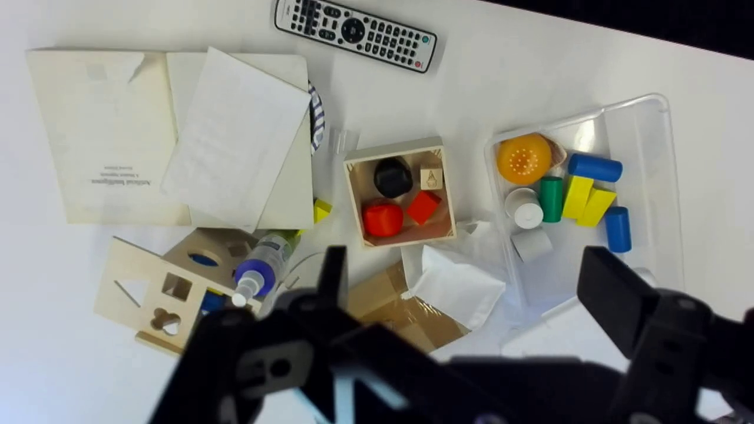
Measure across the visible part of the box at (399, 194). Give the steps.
Physical size ≈ 14.1 cm
Endpoints: (352, 202), (448, 186)
Apparent size = √((448 - 352)² + (202 - 186)²) = 97 px
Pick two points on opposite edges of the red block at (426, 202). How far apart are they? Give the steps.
Physical size ≈ 4.6 cm
Endpoints: (414, 219), (433, 193)
Apparent size = √((433 - 414)² + (219 - 193)²) = 32 px
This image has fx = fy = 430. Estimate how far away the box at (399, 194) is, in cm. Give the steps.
Depth = focal length × physical size / apparent size = 430 × 14.1 / 97 = 62.5 cm
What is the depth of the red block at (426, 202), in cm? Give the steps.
Depth = focal length × physical size / apparent size = 430 × 4.6 / 32 = 61.8 cm
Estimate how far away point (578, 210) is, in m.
0.610
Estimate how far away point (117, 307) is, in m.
0.577
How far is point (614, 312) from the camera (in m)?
0.136
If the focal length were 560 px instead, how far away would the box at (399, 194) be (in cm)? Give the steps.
Depth = focal length × physical size / apparent size = 560 × 14.1 / 97 = 81.4 cm
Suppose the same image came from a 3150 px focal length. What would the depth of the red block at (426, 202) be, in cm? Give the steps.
Depth = focal length × physical size / apparent size = 3150 × 4.6 / 32 = 452.8 cm
